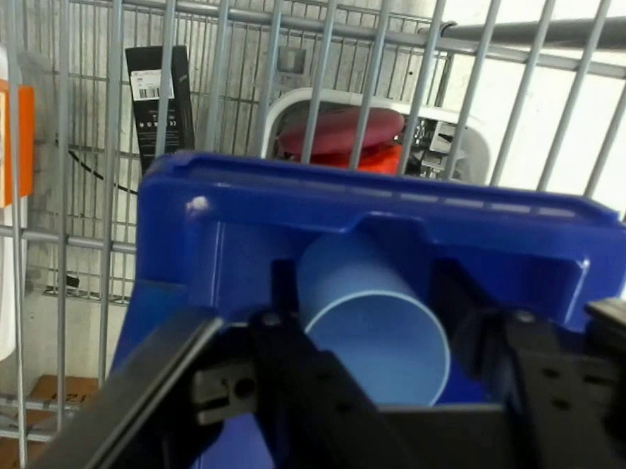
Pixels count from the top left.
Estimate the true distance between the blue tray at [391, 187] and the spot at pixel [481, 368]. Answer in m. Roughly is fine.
Roughly 0.06 m.
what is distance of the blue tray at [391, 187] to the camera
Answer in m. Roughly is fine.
Roughly 0.17 m.
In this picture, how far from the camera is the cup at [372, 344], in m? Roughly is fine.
Roughly 0.17 m.
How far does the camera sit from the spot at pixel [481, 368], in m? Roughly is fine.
Roughly 0.13 m.
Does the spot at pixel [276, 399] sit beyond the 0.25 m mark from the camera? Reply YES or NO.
NO.
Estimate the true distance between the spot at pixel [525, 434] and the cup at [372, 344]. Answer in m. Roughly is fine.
Roughly 0.09 m.
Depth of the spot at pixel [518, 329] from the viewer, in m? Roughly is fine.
Roughly 0.12 m.
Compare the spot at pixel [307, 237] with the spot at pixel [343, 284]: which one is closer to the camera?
The spot at pixel [343, 284].
